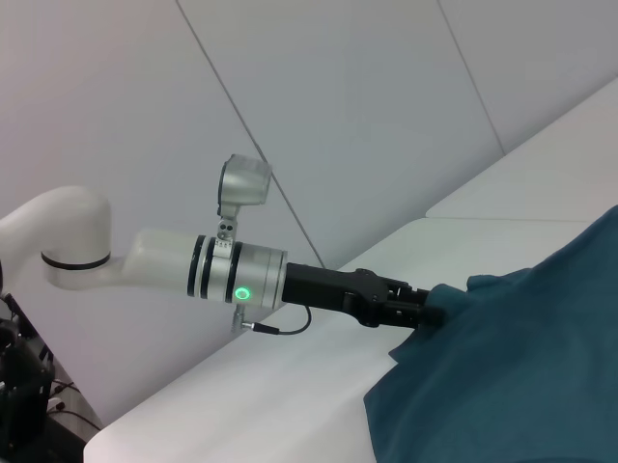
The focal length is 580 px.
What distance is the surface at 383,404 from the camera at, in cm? 50.0 centimeters
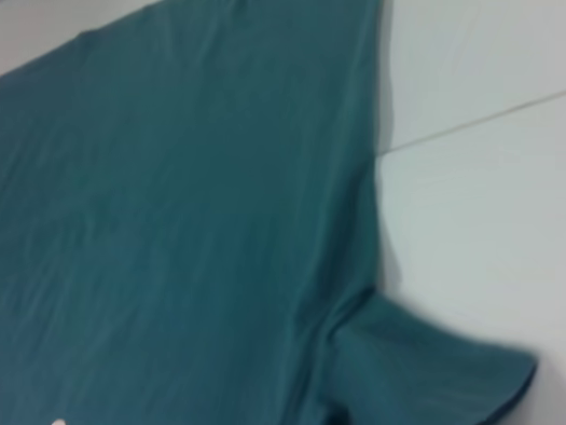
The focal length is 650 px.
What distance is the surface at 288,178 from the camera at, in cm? 40.9 centimeters
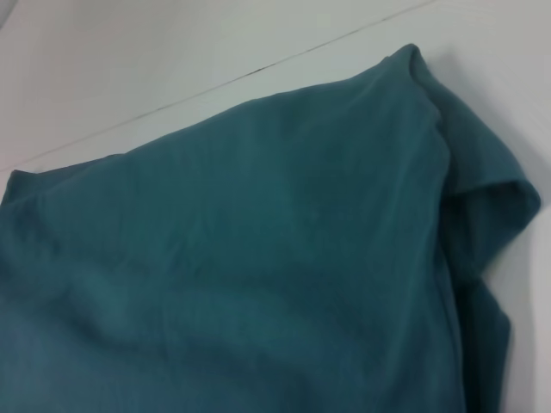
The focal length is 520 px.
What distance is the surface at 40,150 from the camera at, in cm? 61.4 centimeters
